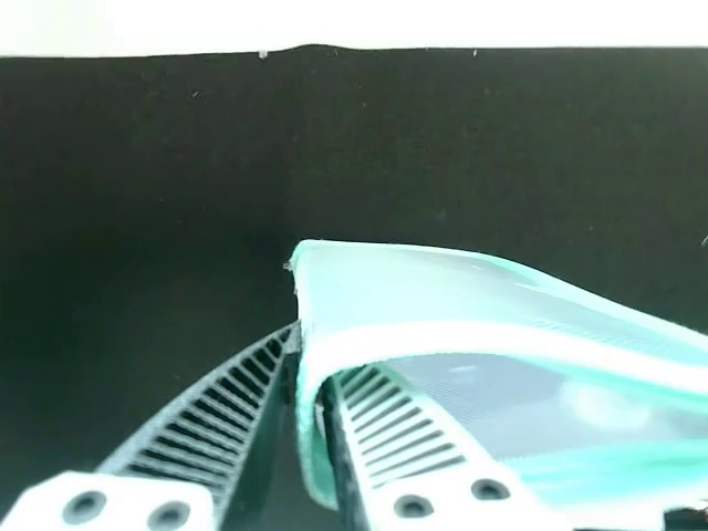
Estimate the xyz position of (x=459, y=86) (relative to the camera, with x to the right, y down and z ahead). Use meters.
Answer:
(0.087, -0.128, 0.374)

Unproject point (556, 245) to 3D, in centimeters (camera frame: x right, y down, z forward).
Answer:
(14.4, -0.9, 33.8)

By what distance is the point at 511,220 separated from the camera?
0.345 m

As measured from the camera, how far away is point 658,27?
36.7 centimetres

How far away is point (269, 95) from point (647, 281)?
11.58 inches

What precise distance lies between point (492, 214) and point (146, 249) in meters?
0.244

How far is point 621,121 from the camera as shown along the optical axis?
357 millimetres

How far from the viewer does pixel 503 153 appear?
359mm

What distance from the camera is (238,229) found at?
1.175ft

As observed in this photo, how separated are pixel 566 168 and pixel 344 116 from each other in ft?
0.533

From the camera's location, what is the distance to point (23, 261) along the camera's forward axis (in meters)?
0.361

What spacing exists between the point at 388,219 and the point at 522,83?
0.143 m

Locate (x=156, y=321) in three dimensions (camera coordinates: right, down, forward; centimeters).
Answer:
(-12.7, 4.2, 34.4)

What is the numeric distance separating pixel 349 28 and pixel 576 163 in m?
0.193

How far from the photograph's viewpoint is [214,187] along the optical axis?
36.8 cm

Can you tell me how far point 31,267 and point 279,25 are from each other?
25.3 centimetres

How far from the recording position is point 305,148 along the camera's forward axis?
371 millimetres

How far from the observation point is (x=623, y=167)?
34.8 cm
